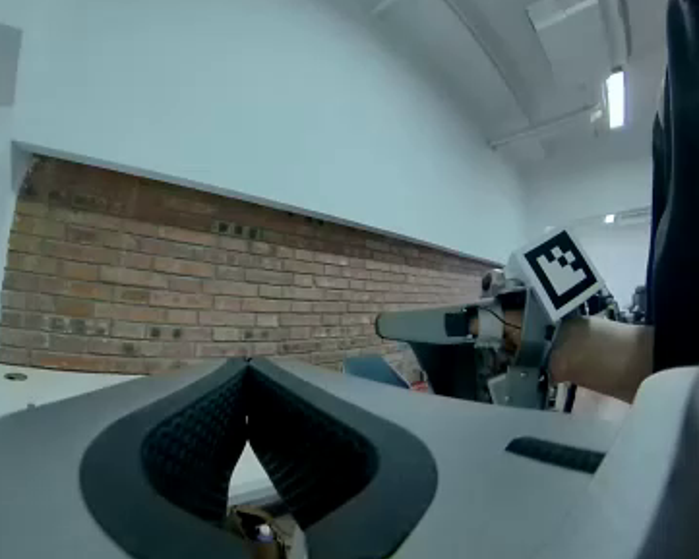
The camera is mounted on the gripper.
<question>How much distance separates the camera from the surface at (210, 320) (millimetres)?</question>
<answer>Approximately 1005mm.</answer>
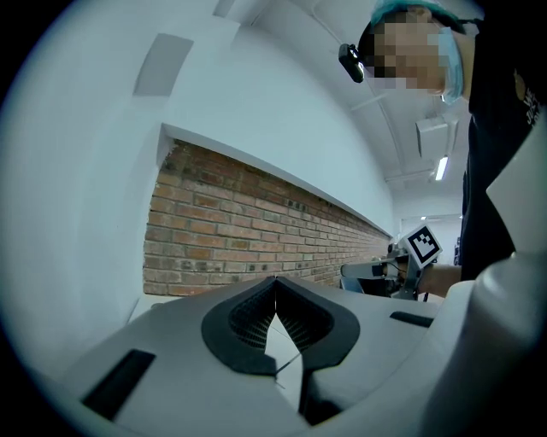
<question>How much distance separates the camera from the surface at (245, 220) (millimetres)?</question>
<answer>Approximately 662mm.</answer>
